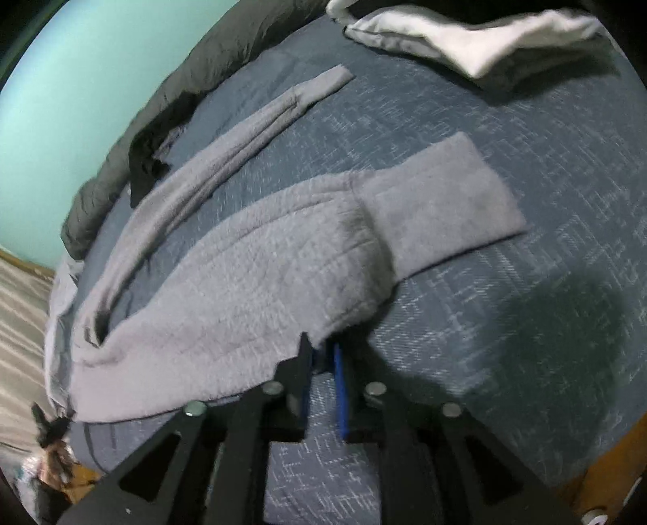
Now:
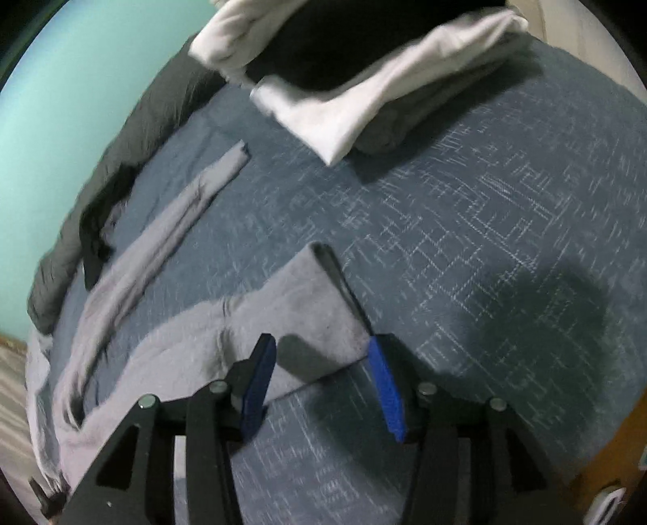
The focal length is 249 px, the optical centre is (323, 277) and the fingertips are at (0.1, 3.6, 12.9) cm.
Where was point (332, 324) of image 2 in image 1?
[488, 194]
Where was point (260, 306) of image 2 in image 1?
[403, 175]
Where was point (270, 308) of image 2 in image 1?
[420, 176]
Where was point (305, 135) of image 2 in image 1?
[451, 49]
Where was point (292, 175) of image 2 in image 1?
[411, 90]
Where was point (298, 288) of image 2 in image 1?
[452, 162]
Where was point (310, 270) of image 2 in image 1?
[464, 149]
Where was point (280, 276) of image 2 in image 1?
[430, 152]
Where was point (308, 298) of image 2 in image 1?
[463, 170]
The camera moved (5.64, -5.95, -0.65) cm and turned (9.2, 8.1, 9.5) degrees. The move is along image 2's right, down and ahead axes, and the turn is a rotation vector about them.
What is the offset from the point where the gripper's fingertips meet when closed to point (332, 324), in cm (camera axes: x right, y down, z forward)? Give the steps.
Match in image 1: (488, 194)
Lens distortion: too large to triangulate
Depth ≈ 12.7 cm
Right of the camera = (x - centre x) · depth / focal length = (332 - 323) · 12.7 / 249 = 0.5 cm
Down from the camera = (y - centre y) · depth / focal length = (324 - 277) · 12.7 / 249 = 2.4 cm
From the fingertips = (right, down, depth) - fingertips = (0.5, 2.4, 12.7) - (0.1, 3.6, 12.9) = (0.4, -1.2, -0.2) cm
Between the fingers? maybe
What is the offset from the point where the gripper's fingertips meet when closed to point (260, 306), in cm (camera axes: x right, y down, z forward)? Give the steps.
Match in image 1: (403, 175)
Lens distortion: too large to triangulate
Depth ≈ 15.5 cm
Right of the camera = (x - centre x) · depth / focal length = (260 - 323) · 15.5 / 249 = -3.9 cm
Down from the camera = (y - centre y) · depth / focal length = (306 - 277) · 15.5 / 249 = 1.8 cm
From the fingertips = (right, down, depth) - fingertips = (-3.9, 1.8, 15.5) - (0.1, 3.6, 12.9) = (-4.0, -1.8, 2.6) cm
Between the fingers? no
